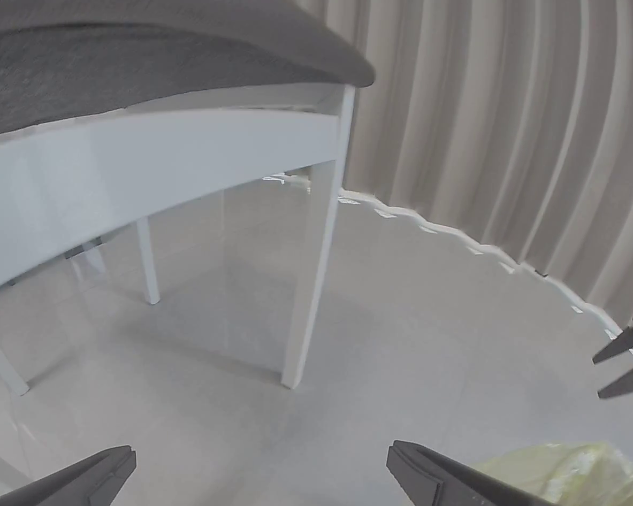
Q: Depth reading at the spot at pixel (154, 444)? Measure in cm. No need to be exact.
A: ~30 cm
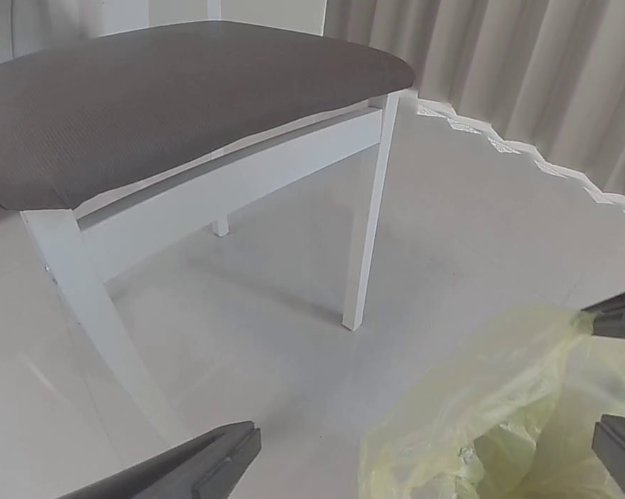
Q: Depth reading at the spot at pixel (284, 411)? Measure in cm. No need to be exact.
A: ~53 cm
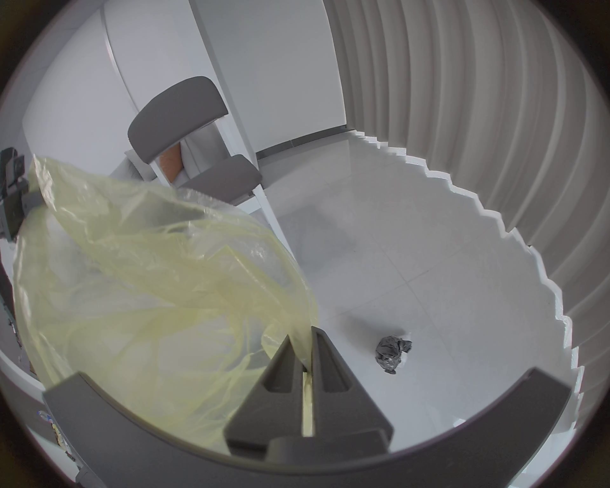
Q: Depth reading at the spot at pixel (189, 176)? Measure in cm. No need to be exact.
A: ~92 cm
